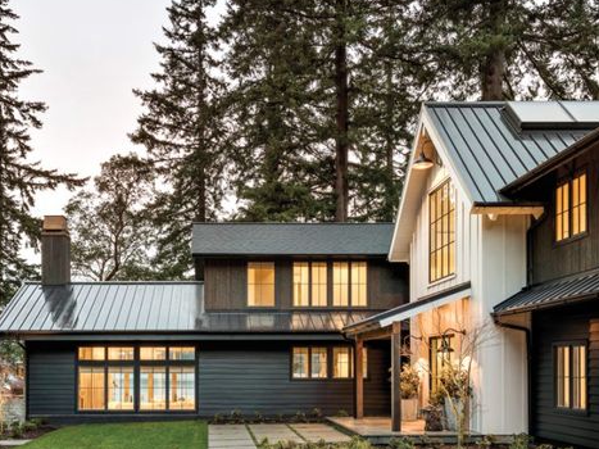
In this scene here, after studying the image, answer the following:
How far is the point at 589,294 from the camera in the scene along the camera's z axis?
905 cm

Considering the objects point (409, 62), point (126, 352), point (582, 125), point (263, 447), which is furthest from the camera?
point (409, 62)

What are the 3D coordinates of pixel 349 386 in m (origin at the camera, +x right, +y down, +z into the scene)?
(1.25, 4.10, 17.32)

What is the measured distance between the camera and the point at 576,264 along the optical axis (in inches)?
433

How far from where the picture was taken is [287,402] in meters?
17.1

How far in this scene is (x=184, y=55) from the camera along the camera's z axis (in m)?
29.5

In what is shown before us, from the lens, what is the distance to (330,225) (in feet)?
61.4

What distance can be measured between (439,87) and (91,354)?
13.8 metres

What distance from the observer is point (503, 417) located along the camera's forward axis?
39.8 ft

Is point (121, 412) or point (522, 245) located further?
point (121, 412)

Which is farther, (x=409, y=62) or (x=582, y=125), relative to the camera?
(x=409, y=62)

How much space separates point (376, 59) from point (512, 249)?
11.6 m

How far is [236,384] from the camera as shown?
56.2 ft

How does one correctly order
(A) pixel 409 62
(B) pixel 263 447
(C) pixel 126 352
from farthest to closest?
1. (A) pixel 409 62
2. (C) pixel 126 352
3. (B) pixel 263 447

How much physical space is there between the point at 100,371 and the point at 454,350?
28.7 feet

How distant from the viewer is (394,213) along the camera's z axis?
2500 cm

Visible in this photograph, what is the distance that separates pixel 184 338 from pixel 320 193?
10.7 m

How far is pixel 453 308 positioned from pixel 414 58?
11371mm

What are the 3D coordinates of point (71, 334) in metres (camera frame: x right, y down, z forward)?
(-5.55, 2.67, 16.13)

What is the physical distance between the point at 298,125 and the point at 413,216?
9531mm

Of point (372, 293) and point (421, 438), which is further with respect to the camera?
point (372, 293)

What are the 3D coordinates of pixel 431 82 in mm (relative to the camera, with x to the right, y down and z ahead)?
(4188, -4526, 22496)

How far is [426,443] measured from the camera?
11.5 metres
